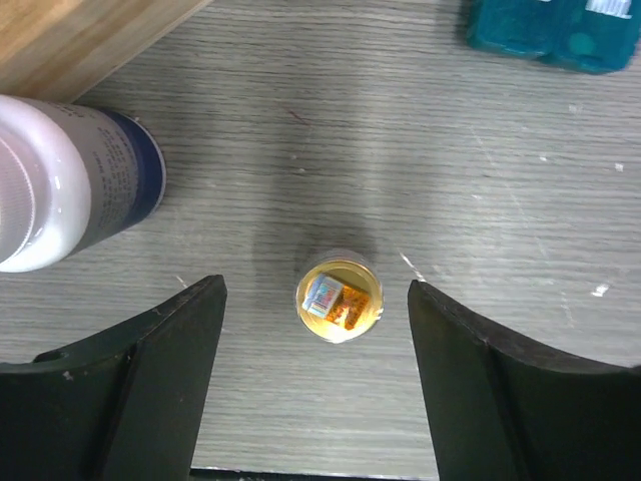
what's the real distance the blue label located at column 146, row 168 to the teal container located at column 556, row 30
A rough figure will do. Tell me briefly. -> About 16 centimeters, straight-line.
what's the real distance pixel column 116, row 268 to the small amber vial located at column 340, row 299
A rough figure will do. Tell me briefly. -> About 10 centimeters, straight-line.
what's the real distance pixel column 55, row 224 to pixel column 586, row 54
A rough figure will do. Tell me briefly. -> About 18 centimeters, straight-line.
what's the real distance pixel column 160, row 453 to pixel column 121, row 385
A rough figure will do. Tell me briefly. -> About 3 centimeters, straight-line.
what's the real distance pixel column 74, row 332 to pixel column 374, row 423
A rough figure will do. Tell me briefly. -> About 16 centimeters, straight-line.
